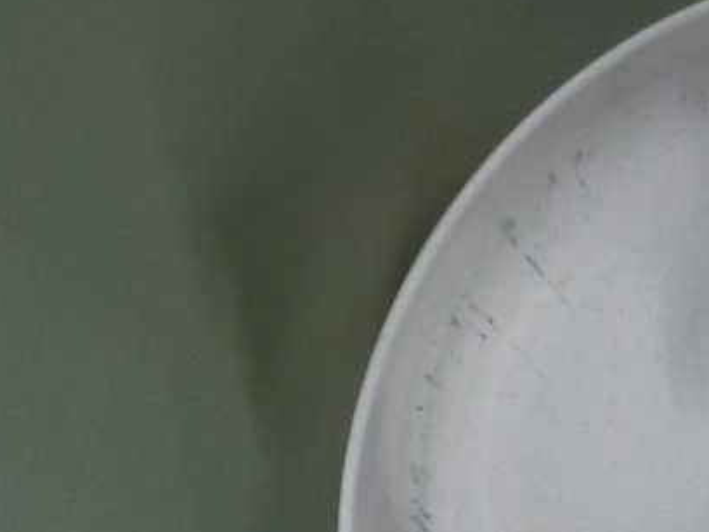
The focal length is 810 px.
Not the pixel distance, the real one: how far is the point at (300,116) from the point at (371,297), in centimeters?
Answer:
4.4
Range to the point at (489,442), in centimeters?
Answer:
18.6
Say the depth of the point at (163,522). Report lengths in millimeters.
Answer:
187
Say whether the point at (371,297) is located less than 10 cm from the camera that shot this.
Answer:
No.
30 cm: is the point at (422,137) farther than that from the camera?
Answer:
No.
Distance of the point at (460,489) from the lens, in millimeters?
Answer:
186
